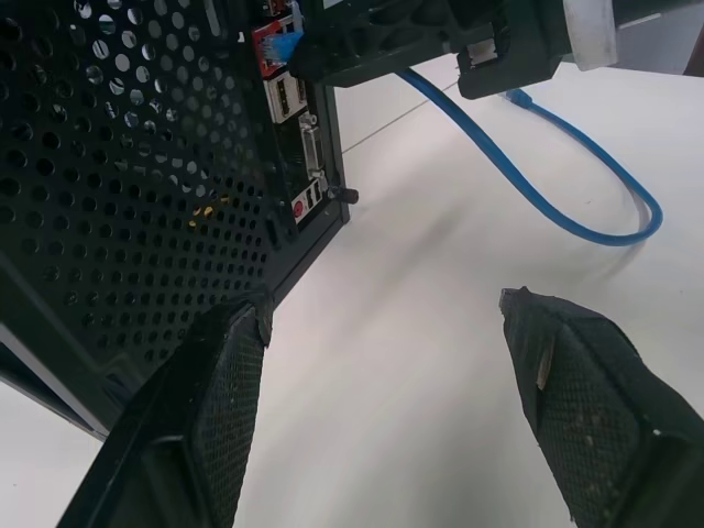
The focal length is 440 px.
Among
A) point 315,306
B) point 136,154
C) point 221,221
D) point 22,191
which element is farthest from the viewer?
point 315,306

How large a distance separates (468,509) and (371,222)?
0.185 m

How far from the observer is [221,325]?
79mm

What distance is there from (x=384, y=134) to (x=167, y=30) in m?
0.243

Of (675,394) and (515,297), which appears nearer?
(675,394)

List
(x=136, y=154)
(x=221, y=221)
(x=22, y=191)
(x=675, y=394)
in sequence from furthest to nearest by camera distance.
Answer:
(x=221, y=221) > (x=136, y=154) > (x=22, y=191) > (x=675, y=394)

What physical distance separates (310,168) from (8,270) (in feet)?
0.515

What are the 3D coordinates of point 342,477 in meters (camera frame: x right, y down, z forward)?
(-0.004, 0.082, 0.167)

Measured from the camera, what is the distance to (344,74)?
16.5 cm

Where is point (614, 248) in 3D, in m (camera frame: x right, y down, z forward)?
(0.151, -0.010, 0.247)

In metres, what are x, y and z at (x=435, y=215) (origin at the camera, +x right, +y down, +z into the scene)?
(0.055, -0.034, 0.291)

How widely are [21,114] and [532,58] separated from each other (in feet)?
0.474

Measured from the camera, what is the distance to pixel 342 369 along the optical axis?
0.208 metres

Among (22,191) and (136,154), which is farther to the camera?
(136,154)

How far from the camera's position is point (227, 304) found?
0.090 metres

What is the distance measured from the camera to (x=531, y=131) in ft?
1.166

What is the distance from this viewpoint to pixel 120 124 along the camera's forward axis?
141 millimetres

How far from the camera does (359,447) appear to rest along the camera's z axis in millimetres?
176

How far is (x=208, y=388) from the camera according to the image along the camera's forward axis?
0.065 m

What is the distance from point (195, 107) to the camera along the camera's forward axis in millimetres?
165

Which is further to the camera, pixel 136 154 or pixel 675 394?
pixel 136 154

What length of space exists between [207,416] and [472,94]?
13.3 cm

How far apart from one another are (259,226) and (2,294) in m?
0.114
